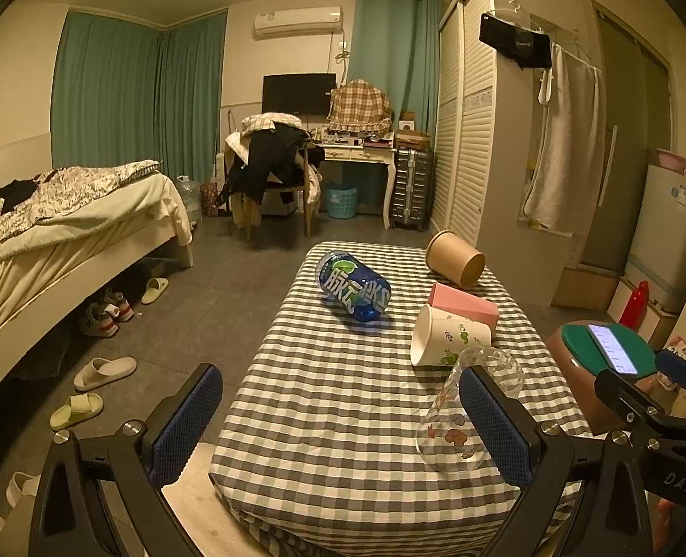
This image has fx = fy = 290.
Is the point at (x=219, y=513) more distant from the camera than 0.08 m?
yes
Is the point at (x=311, y=43) more distant from the camera than 1.3 m?
yes
Is the point at (x=225, y=351) more distant from the camera than 2 m?
no
Is the point at (x=176, y=310) more distant from the camera than 3 m?
no
Is the point at (x=169, y=214) more distant from the camera than 0.6 m?
yes
Is the point at (x=446, y=119) more distant from the camera than 1 m?
yes
what depth is the point at (x=216, y=153) at
(Unit: meters)
2.89 m
